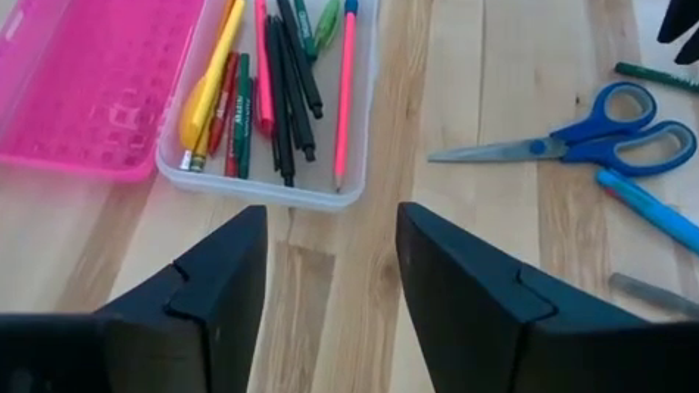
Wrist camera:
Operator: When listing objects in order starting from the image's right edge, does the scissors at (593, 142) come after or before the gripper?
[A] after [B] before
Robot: B
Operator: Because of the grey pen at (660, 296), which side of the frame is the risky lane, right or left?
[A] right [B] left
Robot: A
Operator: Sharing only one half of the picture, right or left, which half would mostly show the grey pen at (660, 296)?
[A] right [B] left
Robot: A
